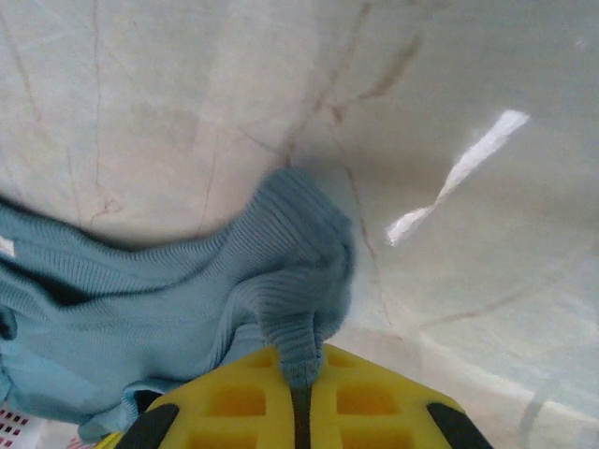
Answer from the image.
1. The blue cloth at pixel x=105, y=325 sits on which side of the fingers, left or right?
left
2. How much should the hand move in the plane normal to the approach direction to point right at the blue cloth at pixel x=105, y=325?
left: 9.0 centimetres; down: 4.4 centimetres
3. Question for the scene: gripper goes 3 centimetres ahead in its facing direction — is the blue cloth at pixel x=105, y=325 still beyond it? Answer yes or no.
yes
